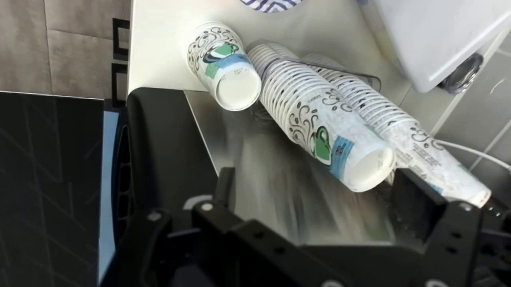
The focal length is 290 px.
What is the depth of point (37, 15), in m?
1.06
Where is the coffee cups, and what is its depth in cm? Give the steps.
Location: (223, 63)
Edges: (202, 85), (243, 50)
Size in pixels = sqrt((243 - 202)^2 + (85 - 50)^2) = 54 px
True size: about 6.8 cm
Depth = focal length * true size / size in pixels = 290 * 6.8 / 54 = 36.5 cm
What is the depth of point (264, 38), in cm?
47.6
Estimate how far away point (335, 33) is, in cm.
51.6
